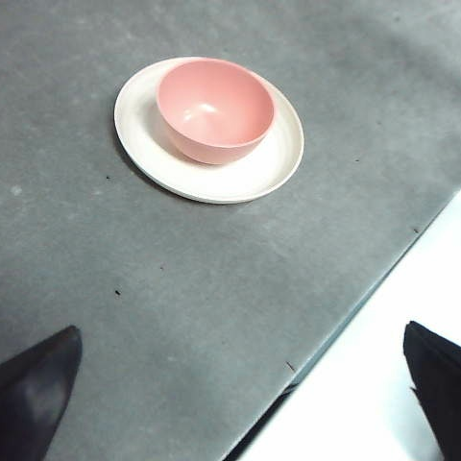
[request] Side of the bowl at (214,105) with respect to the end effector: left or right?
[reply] Left
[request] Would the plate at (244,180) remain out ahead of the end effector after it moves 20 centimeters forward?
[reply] Yep
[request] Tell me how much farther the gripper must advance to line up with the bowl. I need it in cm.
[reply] 40 centimeters
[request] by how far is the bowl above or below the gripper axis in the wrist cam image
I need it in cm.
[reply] 3 centimeters up
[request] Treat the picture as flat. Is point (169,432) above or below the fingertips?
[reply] Below
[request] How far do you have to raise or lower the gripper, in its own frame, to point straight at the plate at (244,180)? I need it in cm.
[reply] 4 centimeters down
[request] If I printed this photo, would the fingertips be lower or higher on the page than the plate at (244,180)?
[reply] Lower
